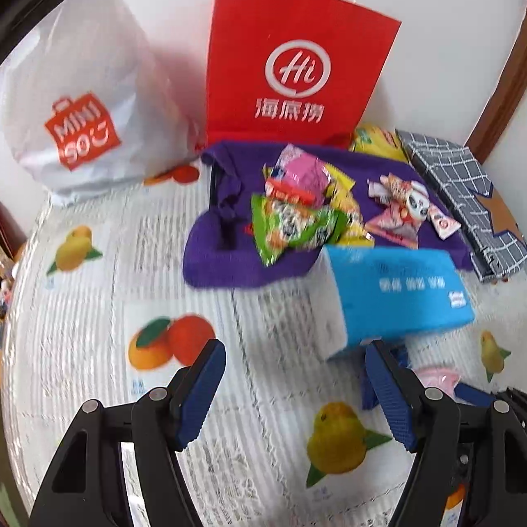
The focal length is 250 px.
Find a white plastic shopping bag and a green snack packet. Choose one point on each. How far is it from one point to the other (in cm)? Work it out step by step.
White plastic shopping bag: at (105, 136), depth ≈ 19.3 cm
Green snack packet: at (280, 225), depth ≈ 20.6 cm
Difference in the image plane ≈ 23.8 cm
Depth difference = 20.6 - 19.3 = 1.3 cm
Distance = sqrt(difference in the image plane^2 + depth difference^2) = sqrt(23.8^2 + 1.3^2) = 23.8 cm
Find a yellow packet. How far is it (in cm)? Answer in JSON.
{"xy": [369, 138], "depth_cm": 38.7}
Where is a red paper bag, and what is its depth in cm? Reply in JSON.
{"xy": [296, 64], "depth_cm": 23.2}
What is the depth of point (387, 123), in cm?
45.7
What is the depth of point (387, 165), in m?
0.38
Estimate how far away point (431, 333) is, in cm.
21.4
